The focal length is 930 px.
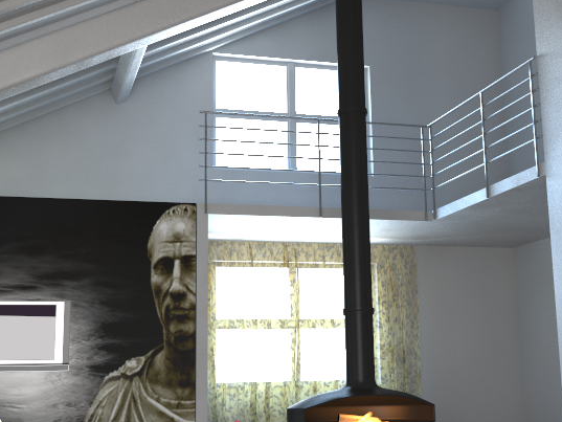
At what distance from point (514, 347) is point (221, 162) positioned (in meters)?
4.38

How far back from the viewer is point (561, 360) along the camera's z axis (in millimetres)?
7396

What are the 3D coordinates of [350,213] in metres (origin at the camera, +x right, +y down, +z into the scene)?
(0.55, 0.02, 7.37)

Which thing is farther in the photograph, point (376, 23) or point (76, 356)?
point (376, 23)

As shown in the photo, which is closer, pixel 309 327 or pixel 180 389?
pixel 180 389

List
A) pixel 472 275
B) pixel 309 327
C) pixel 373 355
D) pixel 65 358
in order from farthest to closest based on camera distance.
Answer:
pixel 309 327 → pixel 472 275 → pixel 65 358 → pixel 373 355

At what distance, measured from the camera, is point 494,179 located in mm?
12094

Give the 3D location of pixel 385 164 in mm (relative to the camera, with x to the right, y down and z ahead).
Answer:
(1328, -584, 11715)

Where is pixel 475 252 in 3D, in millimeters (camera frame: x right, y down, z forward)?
(2495, 537, 11822)

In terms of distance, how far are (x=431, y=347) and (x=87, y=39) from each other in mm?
5991

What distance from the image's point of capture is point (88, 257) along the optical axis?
8.88 meters

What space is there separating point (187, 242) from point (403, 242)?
3.25 meters

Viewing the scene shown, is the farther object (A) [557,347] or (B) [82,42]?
(A) [557,347]

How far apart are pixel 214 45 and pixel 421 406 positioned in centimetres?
560

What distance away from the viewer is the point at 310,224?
9.96m

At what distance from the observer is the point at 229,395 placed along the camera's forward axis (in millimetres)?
15225

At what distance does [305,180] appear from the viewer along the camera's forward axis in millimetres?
11388

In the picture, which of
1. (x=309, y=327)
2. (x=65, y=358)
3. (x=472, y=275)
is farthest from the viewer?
(x=309, y=327)

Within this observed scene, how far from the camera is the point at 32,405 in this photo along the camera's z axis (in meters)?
8.52

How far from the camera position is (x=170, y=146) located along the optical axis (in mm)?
11021

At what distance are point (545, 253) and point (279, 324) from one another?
5.91m

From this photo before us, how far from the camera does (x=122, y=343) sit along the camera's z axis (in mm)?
8821

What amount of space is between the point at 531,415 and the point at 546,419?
365 millimetres
